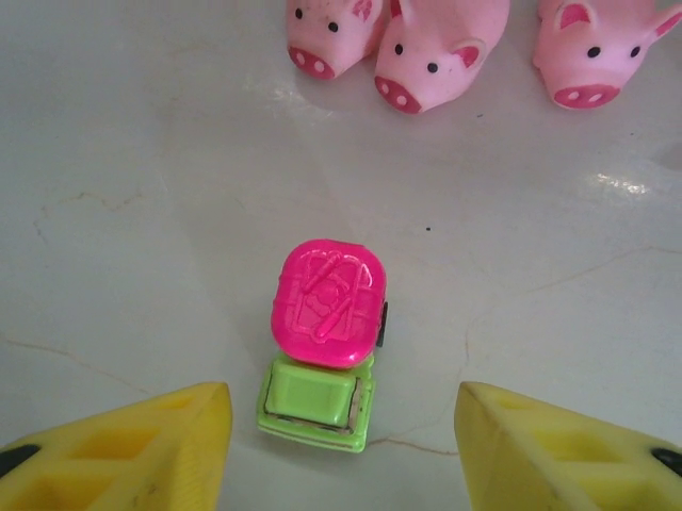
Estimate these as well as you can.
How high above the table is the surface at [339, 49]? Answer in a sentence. Measured up from the table, the surface at [339, 49] is at 0.016 m.
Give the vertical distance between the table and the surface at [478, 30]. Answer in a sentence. Measured up from the table, the surface at [478, 30] is at 0.023 m.
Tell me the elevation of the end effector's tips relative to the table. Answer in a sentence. The fingertips are 0.028 m off the table.
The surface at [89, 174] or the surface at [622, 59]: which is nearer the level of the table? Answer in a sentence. Of the surface at [89, 174] and the surface at [622, 59], the surface at [89, 174] is lower.
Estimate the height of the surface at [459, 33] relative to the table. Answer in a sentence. The surface at [459, 33] is 0.025 m above the table.
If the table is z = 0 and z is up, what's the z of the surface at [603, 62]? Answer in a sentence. Measured up from the table, the surface at [603, 62] is at 0.020 m.
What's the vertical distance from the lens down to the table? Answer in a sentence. The camera is 0.126 m above the table.
